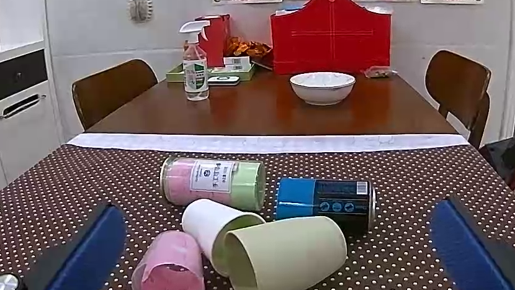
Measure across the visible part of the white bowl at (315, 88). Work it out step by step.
Real size ≈ 14.8 cm
Opposite edges: (293, 88), (352, 88)
Apparent size = 352 - 293 = 59 px
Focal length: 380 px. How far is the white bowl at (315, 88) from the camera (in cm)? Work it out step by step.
Depth = focal length · real size / apparent size = 380 · 14.8 / 59 = 95.3 cm
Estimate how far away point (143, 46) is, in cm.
155.1
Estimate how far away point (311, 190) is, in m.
0.432
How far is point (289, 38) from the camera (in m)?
1.314
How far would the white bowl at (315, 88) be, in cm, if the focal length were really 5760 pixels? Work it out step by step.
Depth = focal length · real size / apparent size = 5760 · 14.8 / 59 = 1444.9 cm
